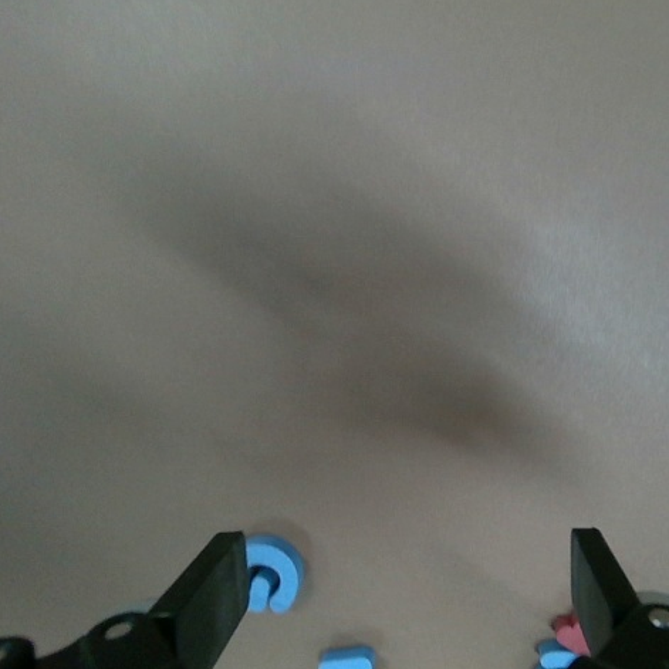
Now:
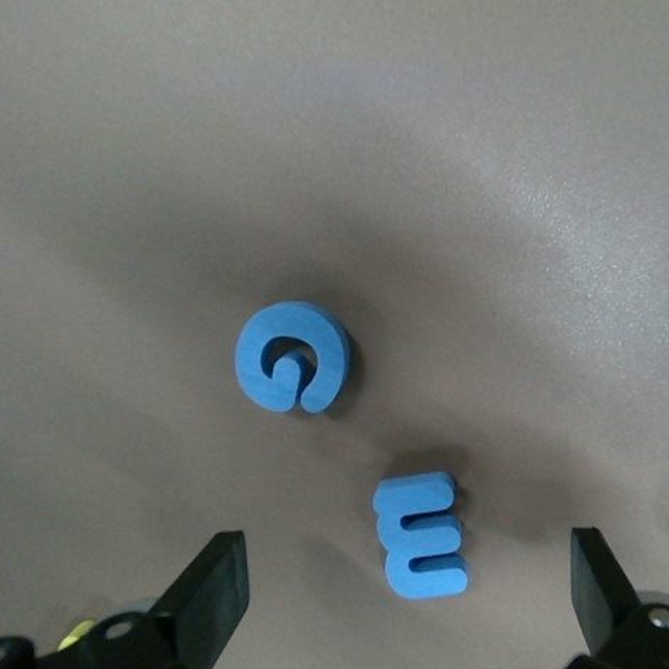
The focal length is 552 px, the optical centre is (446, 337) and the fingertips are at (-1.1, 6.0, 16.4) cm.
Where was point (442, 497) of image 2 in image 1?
out of view
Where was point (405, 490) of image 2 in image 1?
[339, 665]
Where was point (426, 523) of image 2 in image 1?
out of view
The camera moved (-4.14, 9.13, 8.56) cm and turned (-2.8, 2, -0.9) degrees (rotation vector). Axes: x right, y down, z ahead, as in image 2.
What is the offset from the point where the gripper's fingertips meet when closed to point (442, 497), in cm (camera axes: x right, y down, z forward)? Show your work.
Match in image 1: out of view, so can't triangulate
Estimated depth ≈ 16.0 cm
Right of the camera = (x − centre x) × depth ÷ focal length = (442 − 446) × 16.0 ÷ 552 = -0.1 cm
Down from the camera = (y − centre y) × depth ÷ focal length = (497 − 337) × 16.0 ÷ 552 = 4.6 cm
Offset = (right, down, depth) − fingertips = (-0.1, 4.6, 16.0) − (-1.1, 6.0, 16.4) = (1.0, -1.4, -0.4) cm
Would the fingertips close on that exact spot? maybe
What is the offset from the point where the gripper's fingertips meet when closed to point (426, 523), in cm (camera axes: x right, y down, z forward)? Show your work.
Match in image 1: out of view, so can't triangulate
Estimated depth ≈ 16.5 cm
Right of the camera = (x − centre x) × depth ÷ focal length = (426 − 446) × 16.5 ÷ 552 = -0.6 cm
Down from the camera = (y − centre y) × depth ÷ focal length = (523 − 337) × 16.5 ÷ 552 = 5.6 cm
Offset = (right, down, depth) − fingertips = (-0.6, 5.6, 16.5) − (-1.1, 6.0, 16.4) = (0.5, -0.4, 0.1) cm
Would the fingertips close on that exact spot? yes
